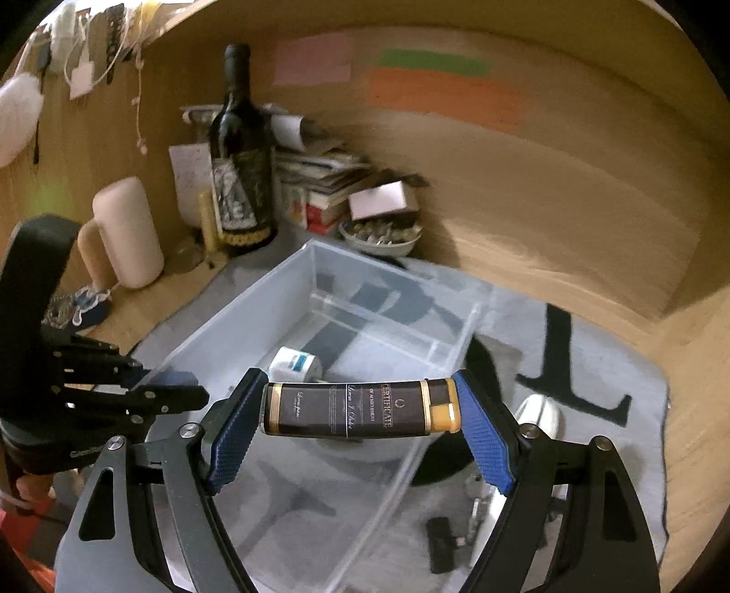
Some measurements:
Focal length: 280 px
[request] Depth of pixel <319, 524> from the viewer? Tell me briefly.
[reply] Pixel <319, 524> has a depth from the camera of 144 mm.
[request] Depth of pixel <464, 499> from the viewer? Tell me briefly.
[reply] Pixel <464, 499> has a depth from the camera of 157 mm.
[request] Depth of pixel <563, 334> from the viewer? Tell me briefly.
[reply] Pixel <563, 334> has a depth from the camera of 277 mm.
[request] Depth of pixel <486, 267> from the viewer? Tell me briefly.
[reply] Pixel <486, 267> has a depth from the camera of 379 mm.
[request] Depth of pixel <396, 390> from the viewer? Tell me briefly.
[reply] Pixel <396, 390> has a depth from the camera of 106 mm.
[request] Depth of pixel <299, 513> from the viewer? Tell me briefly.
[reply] Pixel <299, 513> has a depth from the camera of 148 mm.
